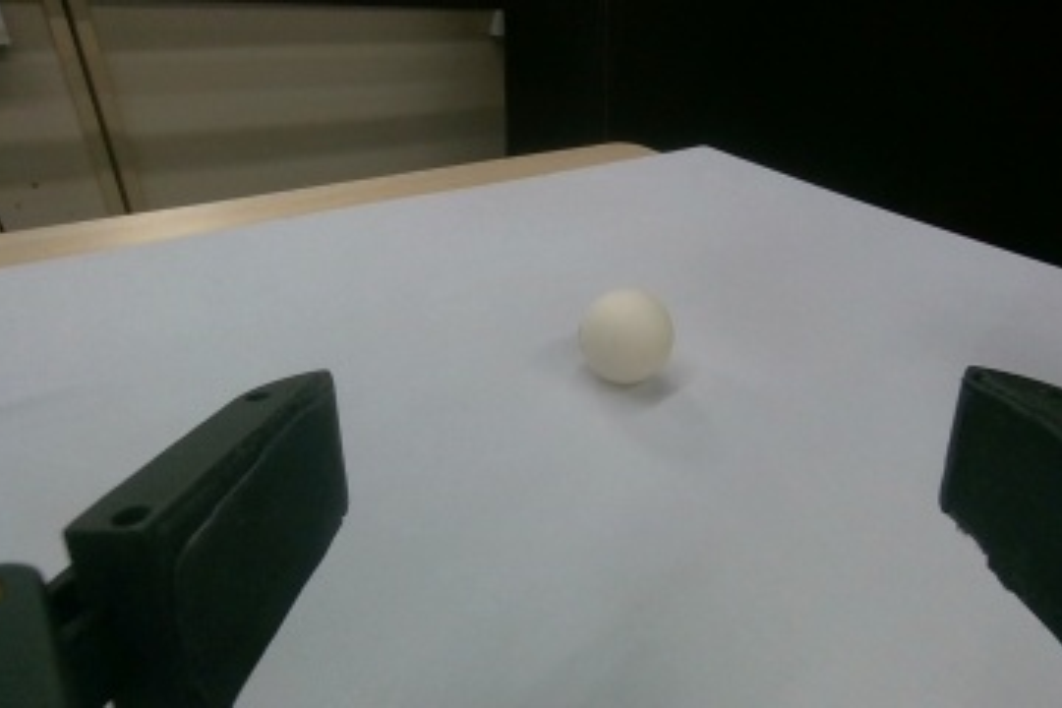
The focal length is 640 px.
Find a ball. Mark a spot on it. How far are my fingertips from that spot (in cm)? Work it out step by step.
Where the fingertips would meet: at (633, 396), depth ~ 11.4 cm
Ball: at (626, 337), depth ~ 25.6 cm
Ahead = object depth - fingertip depth = 25.6 - 11.4 = 14.2 cm
Right of the fingertips ~ 1.0 cm
Down from the fingertips ~ -1.4 cm
Total distance = sqrt(ahead**2 + right**2 + down**2) = sqrt(14.2**2 + 1.0**2 + (-1.4)**2) = 14.3 cm
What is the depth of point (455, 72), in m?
1.689
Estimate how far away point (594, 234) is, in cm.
41.2
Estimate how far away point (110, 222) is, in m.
0.399
